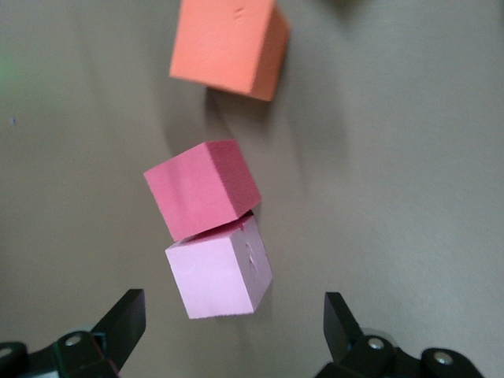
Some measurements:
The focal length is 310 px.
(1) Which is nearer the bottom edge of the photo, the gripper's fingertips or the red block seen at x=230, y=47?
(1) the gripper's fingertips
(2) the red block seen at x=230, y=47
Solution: 1
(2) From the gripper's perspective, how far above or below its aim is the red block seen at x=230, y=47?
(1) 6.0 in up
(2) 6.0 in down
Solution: 1
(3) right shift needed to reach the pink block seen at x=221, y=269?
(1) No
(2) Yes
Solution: 1
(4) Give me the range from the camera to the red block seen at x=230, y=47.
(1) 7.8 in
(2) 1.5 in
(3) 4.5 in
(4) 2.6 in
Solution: 1
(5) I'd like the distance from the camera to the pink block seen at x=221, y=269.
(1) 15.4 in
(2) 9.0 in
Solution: 2
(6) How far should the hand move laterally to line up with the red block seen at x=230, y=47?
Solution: 0.2 in left
